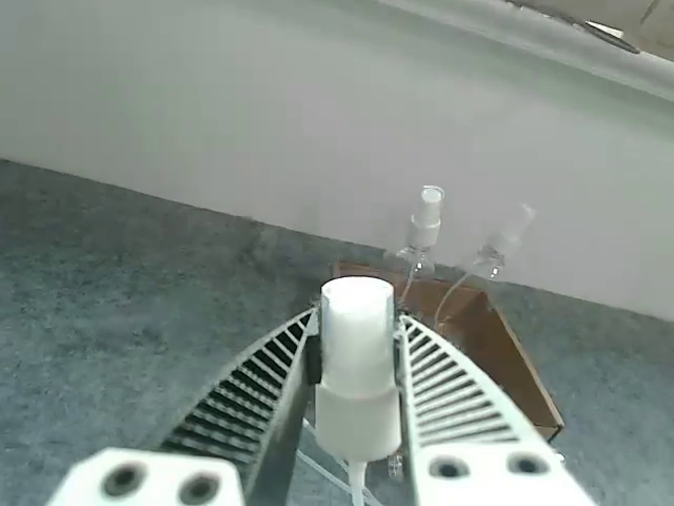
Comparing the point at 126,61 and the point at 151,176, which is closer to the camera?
the point at 126,61

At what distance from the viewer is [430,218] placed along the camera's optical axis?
324mm

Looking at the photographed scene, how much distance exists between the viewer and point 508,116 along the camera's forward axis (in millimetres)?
451

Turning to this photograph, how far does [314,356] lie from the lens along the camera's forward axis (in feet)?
0.412

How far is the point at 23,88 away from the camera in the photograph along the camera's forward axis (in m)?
0.437

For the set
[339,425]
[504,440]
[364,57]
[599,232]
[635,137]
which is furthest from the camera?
[599,232]

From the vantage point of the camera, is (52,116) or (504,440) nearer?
(504,440)

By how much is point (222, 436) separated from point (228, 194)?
1.409 ft

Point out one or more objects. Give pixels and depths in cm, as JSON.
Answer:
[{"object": "cardboard box", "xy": [506, 364], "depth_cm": 39.1}]

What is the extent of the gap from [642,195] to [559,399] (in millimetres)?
243

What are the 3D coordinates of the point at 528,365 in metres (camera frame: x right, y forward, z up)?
(0.147, 0.367, -0.086)

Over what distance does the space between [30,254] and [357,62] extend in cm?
31.4

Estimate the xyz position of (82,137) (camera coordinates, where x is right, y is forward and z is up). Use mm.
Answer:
(-246, 463, 112)

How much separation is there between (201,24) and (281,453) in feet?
1.320

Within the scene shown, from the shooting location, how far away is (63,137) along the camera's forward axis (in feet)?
1.517

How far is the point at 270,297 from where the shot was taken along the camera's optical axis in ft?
1.350

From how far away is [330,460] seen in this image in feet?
0.969

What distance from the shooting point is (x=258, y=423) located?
9.3cm
